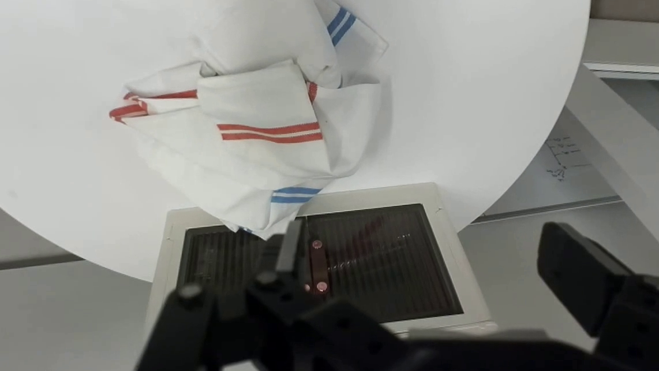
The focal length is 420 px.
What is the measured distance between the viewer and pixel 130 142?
630 millimetres

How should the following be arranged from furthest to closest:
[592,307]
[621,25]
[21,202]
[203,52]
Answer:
[621,25], [21,202], [203,52], [592,307]

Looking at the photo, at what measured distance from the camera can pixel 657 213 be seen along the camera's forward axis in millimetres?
728

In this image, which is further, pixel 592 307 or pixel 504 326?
pixel 504 326

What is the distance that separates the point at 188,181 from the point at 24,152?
0.816 ft

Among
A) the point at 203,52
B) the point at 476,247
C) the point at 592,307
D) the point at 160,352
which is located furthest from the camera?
the point at 476,247

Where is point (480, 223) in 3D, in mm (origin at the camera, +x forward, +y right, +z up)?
(1083, 392, -98)

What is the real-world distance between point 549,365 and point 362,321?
0.131 feet

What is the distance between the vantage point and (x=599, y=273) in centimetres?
12.4

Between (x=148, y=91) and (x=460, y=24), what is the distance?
1.360 ft

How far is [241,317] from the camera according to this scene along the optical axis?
11.0 centimetres

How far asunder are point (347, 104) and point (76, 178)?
1.457 feet

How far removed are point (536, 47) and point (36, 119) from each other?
0.702 m

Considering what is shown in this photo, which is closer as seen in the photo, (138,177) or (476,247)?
(138,177)

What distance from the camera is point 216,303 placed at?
10.7 centimetres

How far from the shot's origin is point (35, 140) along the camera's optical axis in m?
0.617

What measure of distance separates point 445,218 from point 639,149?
49.6 centimetres

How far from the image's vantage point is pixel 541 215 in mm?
1090

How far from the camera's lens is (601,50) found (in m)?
1.225

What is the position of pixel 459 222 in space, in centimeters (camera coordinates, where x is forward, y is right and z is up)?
(83.9, 25.9, -7.3)

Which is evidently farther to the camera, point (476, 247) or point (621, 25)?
point (621, 25)

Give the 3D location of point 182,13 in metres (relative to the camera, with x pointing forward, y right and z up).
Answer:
(0.514, -0.175, 0.205)

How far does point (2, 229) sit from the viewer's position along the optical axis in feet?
3.703
